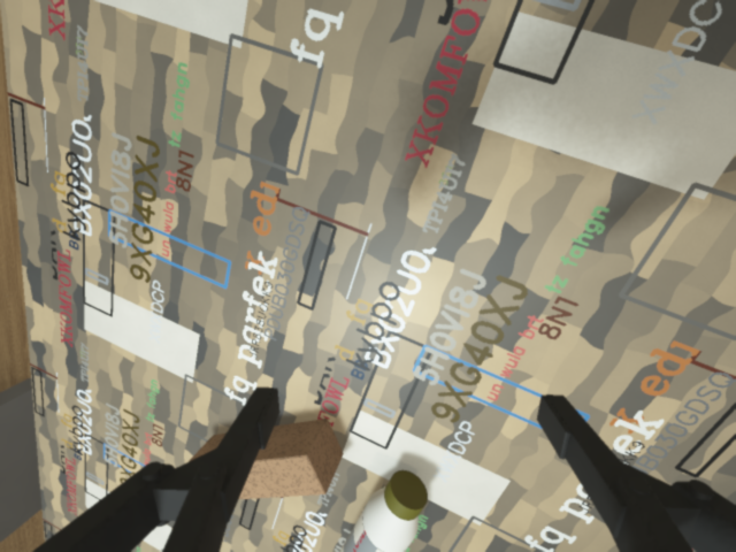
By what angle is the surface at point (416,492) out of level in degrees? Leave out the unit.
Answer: 90
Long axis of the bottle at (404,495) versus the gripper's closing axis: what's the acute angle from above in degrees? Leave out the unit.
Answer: 69
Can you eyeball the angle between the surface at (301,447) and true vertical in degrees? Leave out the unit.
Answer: 0
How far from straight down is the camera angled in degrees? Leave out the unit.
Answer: 24
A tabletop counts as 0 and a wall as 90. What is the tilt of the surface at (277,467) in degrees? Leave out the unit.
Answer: 0
